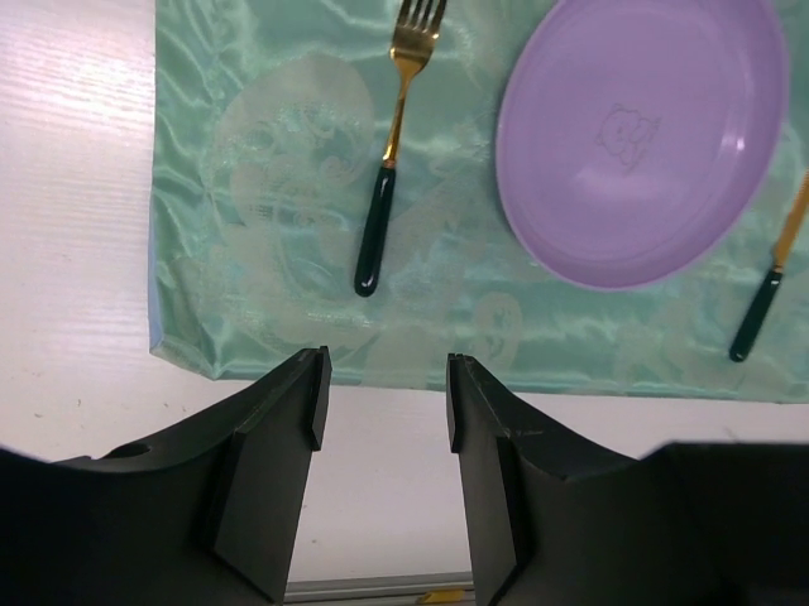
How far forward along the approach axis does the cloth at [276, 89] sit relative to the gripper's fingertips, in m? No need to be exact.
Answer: Around 0.18 m forward.
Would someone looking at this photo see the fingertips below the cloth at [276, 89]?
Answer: Yes.
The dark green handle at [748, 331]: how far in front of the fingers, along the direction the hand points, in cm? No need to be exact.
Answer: About 16 cm, forward only.
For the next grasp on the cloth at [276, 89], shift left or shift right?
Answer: From what I can see, left.
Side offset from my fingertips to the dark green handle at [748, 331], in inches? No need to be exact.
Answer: Approximately 11 in to the right.
